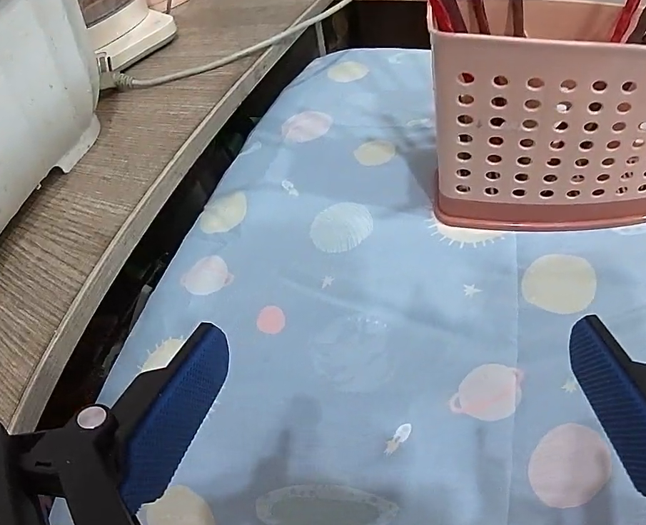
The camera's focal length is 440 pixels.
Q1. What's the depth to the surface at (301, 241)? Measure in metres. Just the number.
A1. 0.320

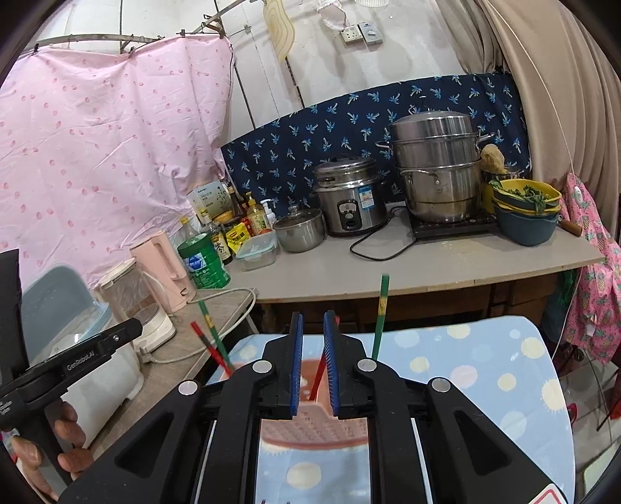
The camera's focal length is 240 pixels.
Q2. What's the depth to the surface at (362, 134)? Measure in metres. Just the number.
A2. 0.885

